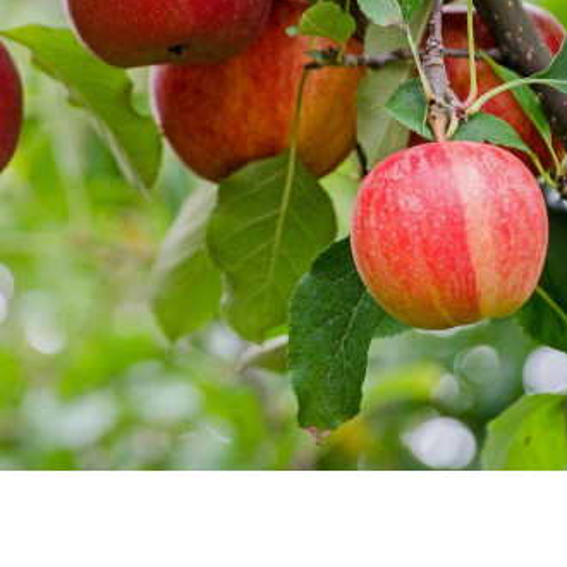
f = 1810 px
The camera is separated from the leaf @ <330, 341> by 0.617 m.
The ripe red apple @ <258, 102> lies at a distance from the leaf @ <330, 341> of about 0.154 m.
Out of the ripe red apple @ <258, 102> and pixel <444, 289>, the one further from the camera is the ripe red apple @ <258, 102>.
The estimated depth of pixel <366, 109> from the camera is 0.679 m.
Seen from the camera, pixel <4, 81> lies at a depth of 0.699 m.
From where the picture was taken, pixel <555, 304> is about 0.704 m away.
